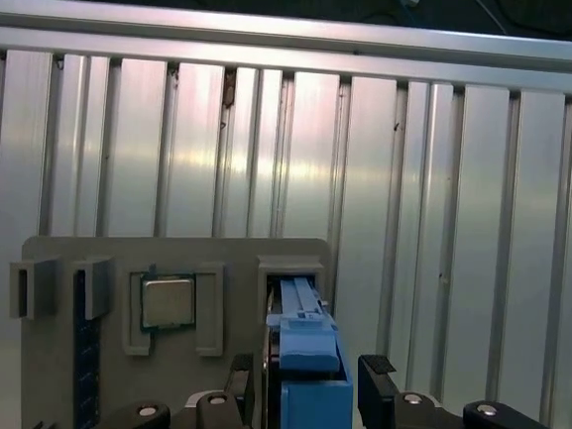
Depth of the stand at column 114, row 257 minus depth of the disk at column 308, row 337? around 142 mm
what is distance of the processor chip at column 167, row 302 to the camera around 251 mm
How far off is pixel column 10, row 337 from whoever took this picture? around 265 mm
Could you estimate how far pixel column 96, row 392 is from the camera? around 255 mm
Please report the distance between the lens and pixel column 257, row 97. around 273 mm
How far away from the viewer does pixel column 89, row 211 sit? around 268 mm
Depth reading at pixel column 547, row 56? around 273 mm
